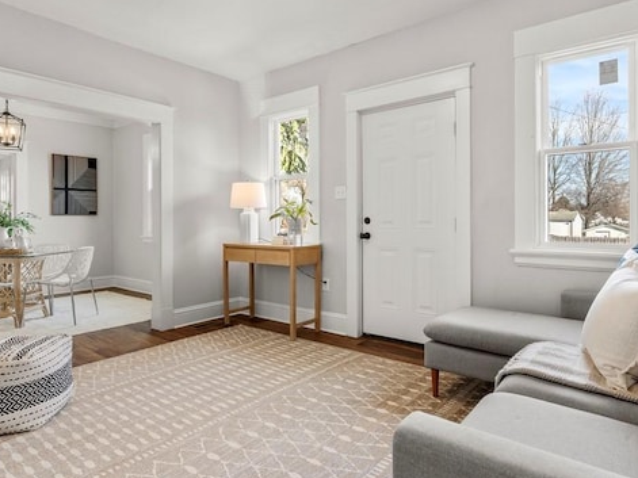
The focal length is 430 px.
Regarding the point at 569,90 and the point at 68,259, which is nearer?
the point at 569,90

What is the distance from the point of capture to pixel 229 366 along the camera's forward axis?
3.08 metres

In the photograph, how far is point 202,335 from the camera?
3928 millimetres

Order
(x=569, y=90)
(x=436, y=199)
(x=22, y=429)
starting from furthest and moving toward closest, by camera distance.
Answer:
(x=436, y=199), (x=569, y=90), (x=22, y=429)

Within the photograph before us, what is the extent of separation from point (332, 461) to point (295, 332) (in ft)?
6.25

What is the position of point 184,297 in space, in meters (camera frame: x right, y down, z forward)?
(-1.31, 0.57, 4.33)

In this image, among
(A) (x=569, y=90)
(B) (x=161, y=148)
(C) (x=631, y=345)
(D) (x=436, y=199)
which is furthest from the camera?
(B) (x=161, y=148)

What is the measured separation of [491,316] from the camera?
2.47 m

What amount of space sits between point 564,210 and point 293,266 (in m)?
2.10

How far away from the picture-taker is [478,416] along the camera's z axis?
1.37 metres

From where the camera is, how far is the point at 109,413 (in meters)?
2.39

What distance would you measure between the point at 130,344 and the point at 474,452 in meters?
3.40

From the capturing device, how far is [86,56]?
139 inches

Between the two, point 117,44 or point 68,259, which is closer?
point 117,44

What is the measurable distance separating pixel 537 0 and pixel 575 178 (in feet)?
3.93

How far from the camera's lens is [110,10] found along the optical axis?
3.16 m

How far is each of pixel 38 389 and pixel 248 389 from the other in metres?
1.06

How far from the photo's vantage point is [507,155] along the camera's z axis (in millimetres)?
2816

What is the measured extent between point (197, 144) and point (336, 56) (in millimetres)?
1638

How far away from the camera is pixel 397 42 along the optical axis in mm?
3356

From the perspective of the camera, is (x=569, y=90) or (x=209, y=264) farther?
(x=209, y=264)

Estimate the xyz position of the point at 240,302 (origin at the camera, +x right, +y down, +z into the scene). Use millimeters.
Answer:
(-847, 690, 4784)

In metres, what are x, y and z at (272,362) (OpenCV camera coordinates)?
(-0.32, 0.88, 3.14)
